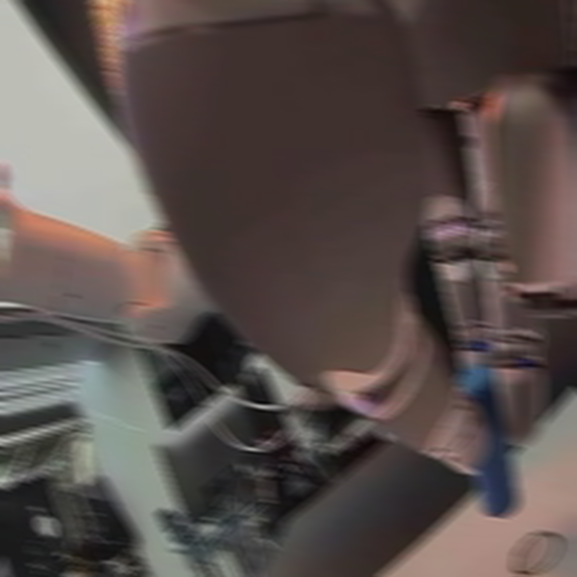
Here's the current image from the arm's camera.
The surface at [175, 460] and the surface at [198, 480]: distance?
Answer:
0.4 feet
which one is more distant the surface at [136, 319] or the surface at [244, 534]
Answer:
the surface at [244, 534]
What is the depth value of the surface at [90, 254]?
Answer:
1.4 feet
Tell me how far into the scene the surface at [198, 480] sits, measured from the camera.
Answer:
4.6 feet
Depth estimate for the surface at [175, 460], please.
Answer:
4.6 feet
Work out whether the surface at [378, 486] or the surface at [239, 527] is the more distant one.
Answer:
the surface at [239, 527]
